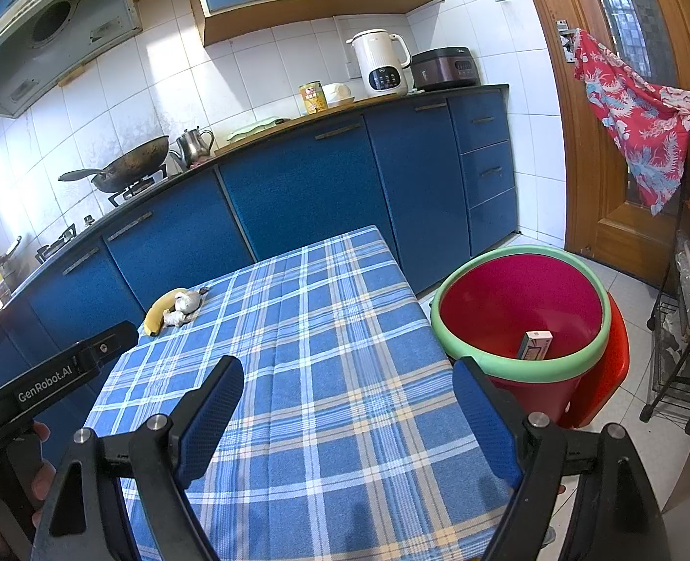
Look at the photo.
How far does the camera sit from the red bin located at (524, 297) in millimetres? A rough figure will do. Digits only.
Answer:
431
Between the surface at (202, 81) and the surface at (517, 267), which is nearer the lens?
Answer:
surface at (517, 267)
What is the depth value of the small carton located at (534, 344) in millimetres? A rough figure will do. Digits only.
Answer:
425
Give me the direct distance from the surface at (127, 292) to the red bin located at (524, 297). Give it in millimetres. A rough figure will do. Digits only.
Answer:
962
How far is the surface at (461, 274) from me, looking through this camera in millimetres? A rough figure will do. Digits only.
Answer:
427
